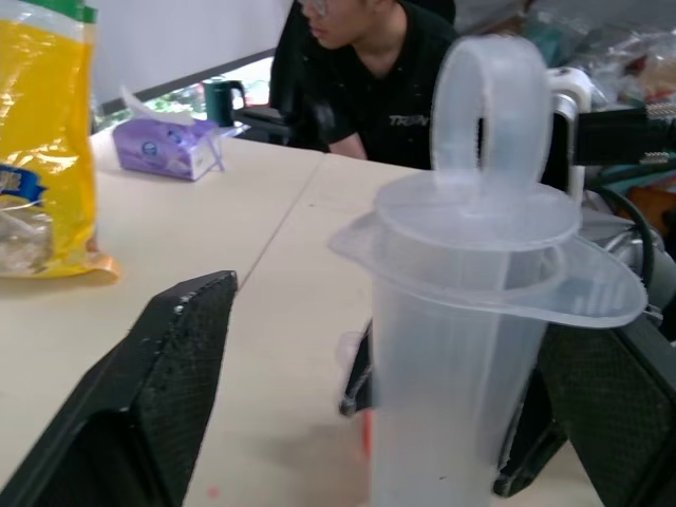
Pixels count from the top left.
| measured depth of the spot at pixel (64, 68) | 373 mm |
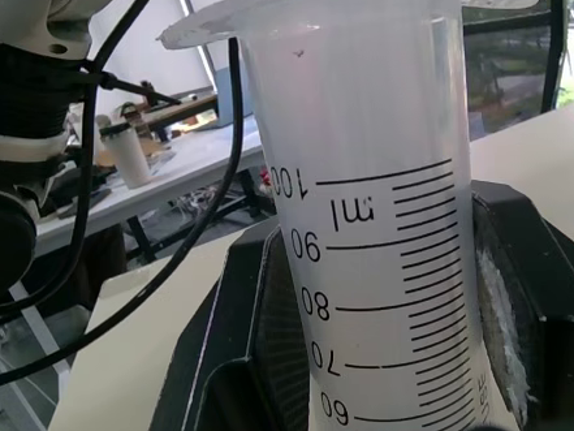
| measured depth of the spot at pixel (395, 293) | 74 mm |
